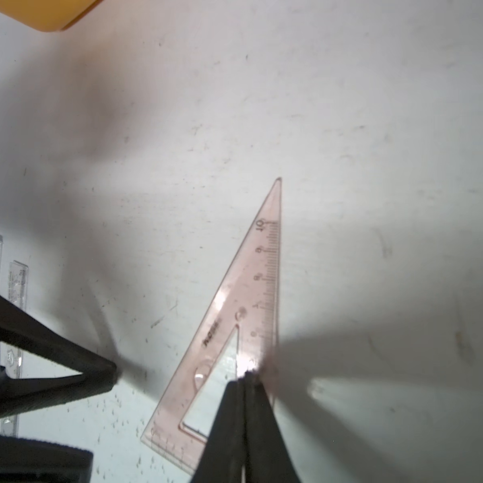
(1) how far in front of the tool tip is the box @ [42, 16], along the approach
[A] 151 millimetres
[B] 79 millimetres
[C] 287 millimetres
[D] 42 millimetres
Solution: [A] 151 millimetres
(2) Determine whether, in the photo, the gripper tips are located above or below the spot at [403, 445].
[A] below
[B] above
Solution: [B] above
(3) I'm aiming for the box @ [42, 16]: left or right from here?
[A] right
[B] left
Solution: [B] left
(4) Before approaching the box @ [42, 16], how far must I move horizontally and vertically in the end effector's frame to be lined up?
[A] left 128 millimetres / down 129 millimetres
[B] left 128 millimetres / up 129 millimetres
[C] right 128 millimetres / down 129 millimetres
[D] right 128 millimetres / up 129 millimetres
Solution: [B] left 128 millimetres / up 129 millimetres
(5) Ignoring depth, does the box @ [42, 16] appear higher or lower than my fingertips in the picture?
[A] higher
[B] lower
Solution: [A] higher
